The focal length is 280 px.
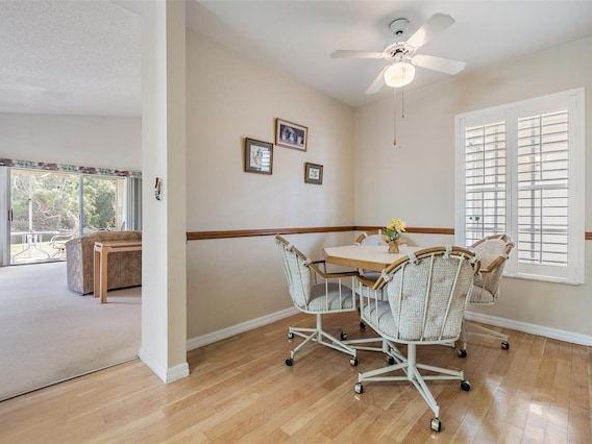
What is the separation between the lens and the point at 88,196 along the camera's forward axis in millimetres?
6992

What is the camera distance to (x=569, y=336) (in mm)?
2463

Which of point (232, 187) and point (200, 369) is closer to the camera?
point (200, 369)

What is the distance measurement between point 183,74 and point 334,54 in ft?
3.47

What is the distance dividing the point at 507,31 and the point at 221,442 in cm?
349

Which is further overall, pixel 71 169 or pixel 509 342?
pixel 71 169

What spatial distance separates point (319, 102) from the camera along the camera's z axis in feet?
11.6

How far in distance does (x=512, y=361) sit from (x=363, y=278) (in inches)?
54.6

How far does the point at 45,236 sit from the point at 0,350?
5.53 metres

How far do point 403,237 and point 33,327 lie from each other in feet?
13.2

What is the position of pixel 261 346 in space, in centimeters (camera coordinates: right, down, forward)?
(-30, 108, 244)

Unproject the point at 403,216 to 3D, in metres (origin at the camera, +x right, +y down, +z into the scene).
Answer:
(1.36, -0.07, 3.54)

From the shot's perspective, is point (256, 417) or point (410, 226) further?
point (410, 226)

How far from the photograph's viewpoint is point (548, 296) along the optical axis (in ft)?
8.45

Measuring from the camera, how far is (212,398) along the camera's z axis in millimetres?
1715

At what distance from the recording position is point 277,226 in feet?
10.1

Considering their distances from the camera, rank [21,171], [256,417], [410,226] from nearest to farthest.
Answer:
[256,417], [410,226], [21,171]

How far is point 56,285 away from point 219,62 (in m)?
4.31

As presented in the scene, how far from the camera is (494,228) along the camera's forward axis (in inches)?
112

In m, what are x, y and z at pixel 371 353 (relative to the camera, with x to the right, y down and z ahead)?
(0.61, 1.07, 2.27)

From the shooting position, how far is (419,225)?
3.39 metres

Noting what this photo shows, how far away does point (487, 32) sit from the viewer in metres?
2.31

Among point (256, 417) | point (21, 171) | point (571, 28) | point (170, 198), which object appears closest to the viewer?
point (256, 417)
